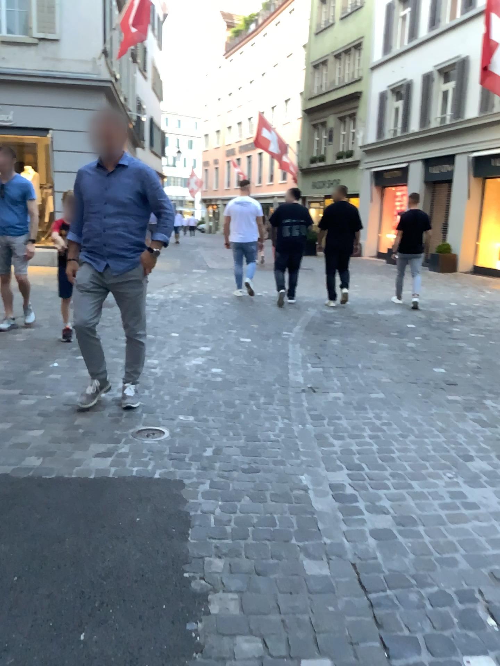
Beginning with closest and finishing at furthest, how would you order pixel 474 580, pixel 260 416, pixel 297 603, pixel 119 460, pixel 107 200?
pixel 297 603 → pixel 474 580 → pixel 119 460 → pixel 107 200 → pixel 260 416

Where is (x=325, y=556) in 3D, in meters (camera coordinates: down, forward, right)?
(0.87, 2.10, 0.29)

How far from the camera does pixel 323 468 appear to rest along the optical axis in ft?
9.41

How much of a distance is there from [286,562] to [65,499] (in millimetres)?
989

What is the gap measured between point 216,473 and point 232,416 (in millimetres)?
837

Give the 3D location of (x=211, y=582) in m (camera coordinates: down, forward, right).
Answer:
(0.88, 1.92, -0.13)

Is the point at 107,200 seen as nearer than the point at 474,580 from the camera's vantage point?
No

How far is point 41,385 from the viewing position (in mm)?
3875

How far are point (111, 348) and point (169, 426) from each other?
1.77 m

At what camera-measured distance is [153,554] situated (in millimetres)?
2041

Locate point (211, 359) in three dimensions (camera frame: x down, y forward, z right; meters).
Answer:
(0.29, 4.86, -0.33)

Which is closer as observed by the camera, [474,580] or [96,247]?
[474,580]

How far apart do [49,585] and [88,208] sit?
2128mm

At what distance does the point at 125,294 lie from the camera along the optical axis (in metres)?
3.39

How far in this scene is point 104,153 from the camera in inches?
124

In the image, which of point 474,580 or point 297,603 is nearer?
point 297,603

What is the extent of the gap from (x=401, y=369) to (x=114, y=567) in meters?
3.42

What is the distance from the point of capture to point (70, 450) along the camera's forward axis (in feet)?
9.47

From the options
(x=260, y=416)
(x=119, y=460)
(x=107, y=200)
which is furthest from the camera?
(x=260, y=416)

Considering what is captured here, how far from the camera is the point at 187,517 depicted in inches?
90.8

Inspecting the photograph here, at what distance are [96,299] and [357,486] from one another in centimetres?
189

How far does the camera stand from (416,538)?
2.23 metres

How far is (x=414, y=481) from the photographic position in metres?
2.73
